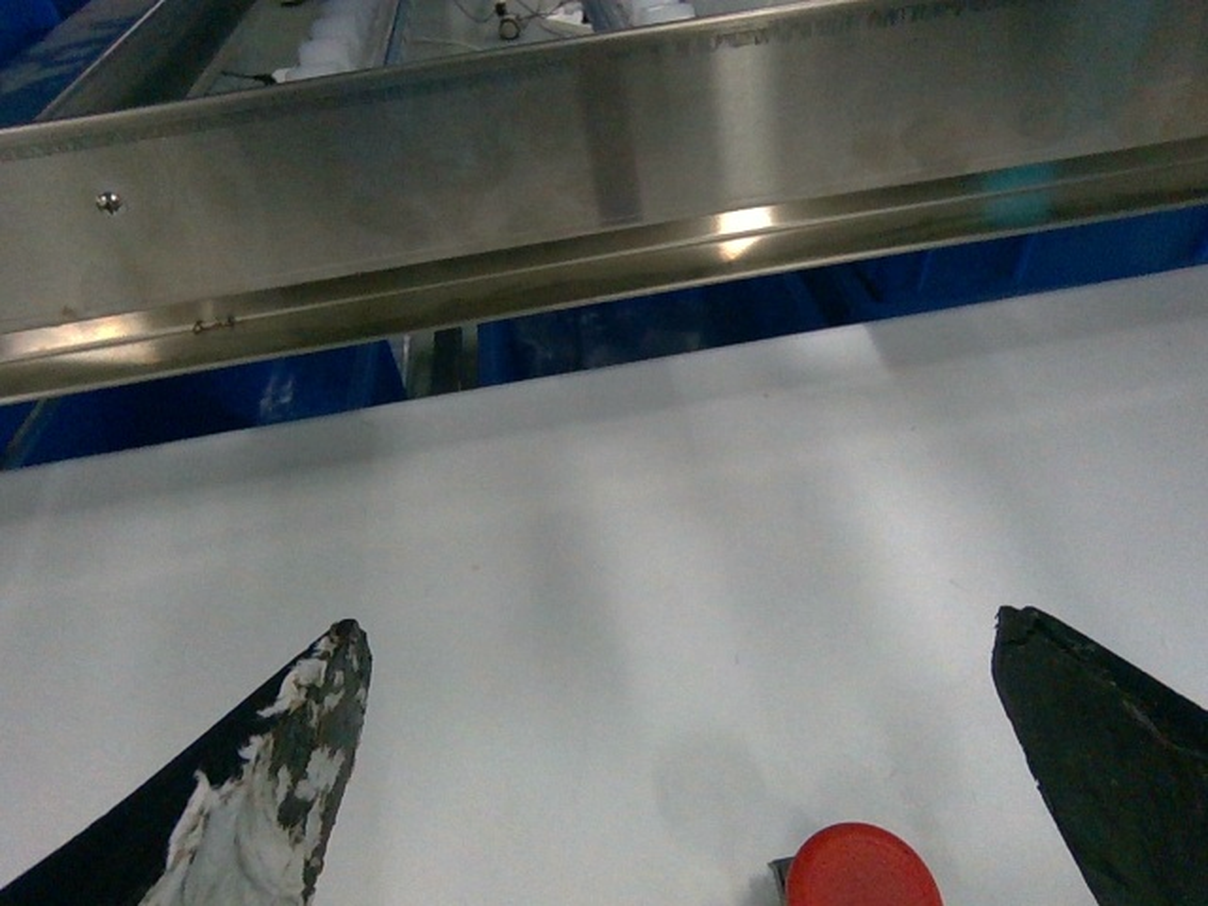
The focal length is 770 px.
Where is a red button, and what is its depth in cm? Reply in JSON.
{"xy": [854, 863], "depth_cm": 18.9}
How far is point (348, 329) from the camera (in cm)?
30.2
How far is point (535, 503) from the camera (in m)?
0.345
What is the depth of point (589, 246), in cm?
29.2
